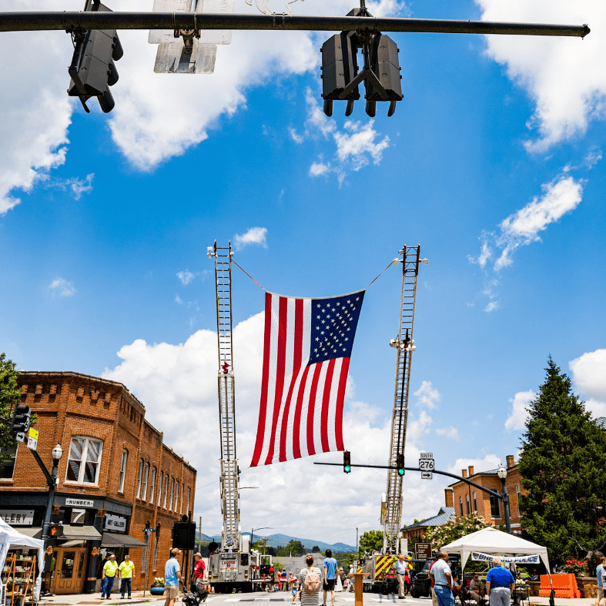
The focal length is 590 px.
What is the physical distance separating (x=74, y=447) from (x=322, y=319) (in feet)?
51.1

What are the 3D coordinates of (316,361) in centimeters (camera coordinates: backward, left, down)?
(-2312, -52, 235)

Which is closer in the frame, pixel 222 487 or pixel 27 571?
pixel 27 571

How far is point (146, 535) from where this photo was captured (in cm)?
3695

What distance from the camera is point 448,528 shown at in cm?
5187

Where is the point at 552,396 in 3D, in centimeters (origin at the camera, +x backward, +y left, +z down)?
(-3735, -1619, 613)

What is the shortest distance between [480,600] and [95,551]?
19143mm

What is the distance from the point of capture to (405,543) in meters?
32.2

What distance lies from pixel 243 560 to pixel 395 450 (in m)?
11.7

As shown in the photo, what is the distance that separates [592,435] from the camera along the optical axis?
1400 inches

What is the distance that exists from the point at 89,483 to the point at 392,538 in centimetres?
1808

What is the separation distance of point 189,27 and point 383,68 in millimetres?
2046

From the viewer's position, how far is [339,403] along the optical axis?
23.0 m

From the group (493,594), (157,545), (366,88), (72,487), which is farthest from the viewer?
(157,545)

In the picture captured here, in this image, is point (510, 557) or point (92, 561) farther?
point (92, 561)

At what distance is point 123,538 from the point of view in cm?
3070

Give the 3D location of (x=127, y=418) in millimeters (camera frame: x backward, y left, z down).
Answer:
(-33543, 10131, 6707)

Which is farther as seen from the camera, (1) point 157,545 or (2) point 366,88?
(1) point 157,545

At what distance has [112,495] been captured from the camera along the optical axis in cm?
3069

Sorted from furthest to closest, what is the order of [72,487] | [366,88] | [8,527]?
[72,487]
[8,527]
[366,88]

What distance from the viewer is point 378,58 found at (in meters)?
6.17

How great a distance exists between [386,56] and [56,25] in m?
3.38

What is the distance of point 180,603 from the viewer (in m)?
23.4
